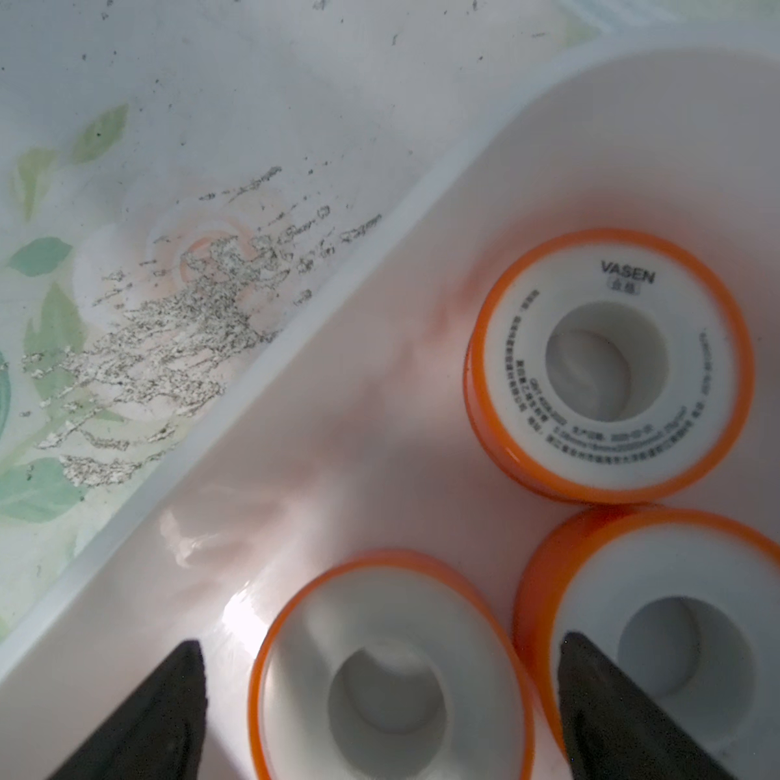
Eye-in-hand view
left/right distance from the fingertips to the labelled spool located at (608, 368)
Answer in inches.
2.9 right

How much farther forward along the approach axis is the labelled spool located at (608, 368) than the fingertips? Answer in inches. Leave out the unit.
2.6

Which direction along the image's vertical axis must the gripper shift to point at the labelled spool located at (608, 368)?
up

